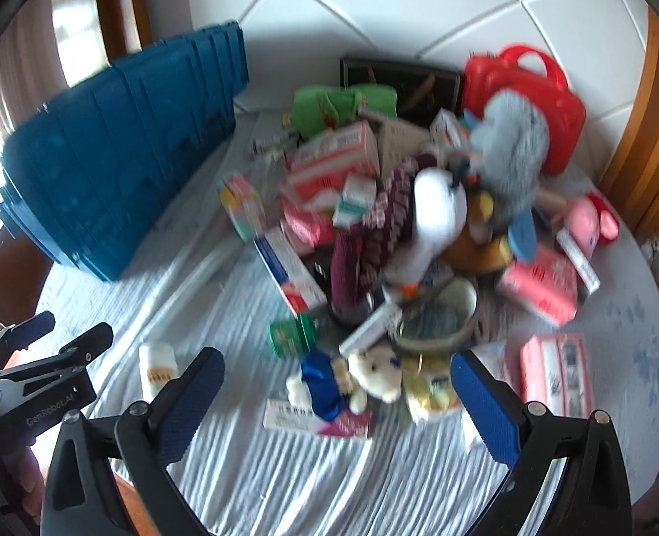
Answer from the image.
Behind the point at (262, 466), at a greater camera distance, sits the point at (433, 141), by 144 millimeters.
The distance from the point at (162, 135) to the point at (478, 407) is 493 millimeters.
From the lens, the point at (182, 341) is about 300 millimeters away.
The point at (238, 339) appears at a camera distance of 302 millimeters.
